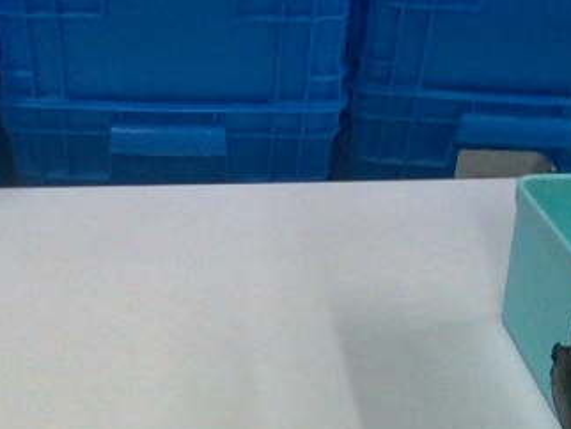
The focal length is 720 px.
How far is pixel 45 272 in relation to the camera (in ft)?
1.64

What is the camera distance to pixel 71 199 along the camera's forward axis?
0.58 meters

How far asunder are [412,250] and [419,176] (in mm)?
194

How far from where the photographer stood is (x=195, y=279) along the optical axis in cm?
50.5

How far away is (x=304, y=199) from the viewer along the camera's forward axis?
1.968 feet

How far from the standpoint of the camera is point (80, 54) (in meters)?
0.59

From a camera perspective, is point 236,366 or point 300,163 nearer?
point 236,366

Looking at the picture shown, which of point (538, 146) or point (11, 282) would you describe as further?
point (538, 146)

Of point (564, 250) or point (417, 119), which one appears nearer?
point (564, 250)

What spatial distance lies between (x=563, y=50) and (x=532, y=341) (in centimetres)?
32.8

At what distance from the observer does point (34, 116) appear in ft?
2.01

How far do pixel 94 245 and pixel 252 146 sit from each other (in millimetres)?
183

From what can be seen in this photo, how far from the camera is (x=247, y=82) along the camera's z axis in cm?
61.6

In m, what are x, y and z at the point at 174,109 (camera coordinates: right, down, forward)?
(-0.096, -0.092, 0.615)

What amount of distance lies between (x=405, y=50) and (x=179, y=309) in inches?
12.87

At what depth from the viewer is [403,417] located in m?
0.41

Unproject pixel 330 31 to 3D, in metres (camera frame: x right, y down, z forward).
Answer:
(0.037, -0.154, 0.601)

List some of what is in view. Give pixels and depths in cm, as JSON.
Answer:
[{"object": "white table", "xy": [162, 334], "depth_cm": 45.7}]
